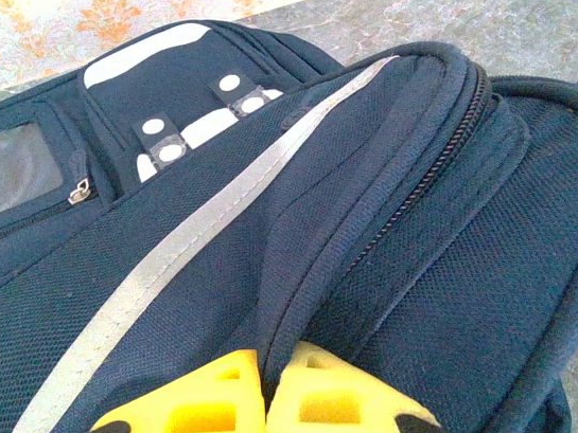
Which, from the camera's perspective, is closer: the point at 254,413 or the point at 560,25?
the point at 254,413

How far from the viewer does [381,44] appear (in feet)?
1.435

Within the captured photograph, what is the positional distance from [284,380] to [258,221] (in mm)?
65

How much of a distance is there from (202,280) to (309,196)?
0.041 m

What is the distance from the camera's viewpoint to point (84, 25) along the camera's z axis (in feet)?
1.236

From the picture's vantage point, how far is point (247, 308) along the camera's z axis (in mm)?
119

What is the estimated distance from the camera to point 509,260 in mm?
97

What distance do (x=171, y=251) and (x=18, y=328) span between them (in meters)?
0.058

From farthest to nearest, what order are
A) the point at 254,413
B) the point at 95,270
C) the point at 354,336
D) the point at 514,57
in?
the point at 514,57
the point at 95,270
the point at 354,336
the point at 254,413

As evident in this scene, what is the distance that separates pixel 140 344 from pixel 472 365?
86 mm

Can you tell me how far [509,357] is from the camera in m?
0.086

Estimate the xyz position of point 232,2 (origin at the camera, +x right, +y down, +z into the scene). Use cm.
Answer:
(-5.9, -22.4, 43.0)

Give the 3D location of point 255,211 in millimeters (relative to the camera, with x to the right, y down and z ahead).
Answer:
(-11, -2, 135)

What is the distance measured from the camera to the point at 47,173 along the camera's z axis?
0.303 m

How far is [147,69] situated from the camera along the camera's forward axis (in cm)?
31.3

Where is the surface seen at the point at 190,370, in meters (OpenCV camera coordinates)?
(-0.027, 0.042, 0.111)

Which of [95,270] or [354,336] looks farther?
[95,270]

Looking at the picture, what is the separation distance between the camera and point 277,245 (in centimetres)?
10.8

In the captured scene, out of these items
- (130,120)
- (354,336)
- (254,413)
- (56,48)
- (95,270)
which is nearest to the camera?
(254,413)

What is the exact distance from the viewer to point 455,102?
10.1 cm

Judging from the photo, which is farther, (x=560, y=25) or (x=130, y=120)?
(x=560, y=25)

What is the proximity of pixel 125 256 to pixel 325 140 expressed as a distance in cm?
8.0
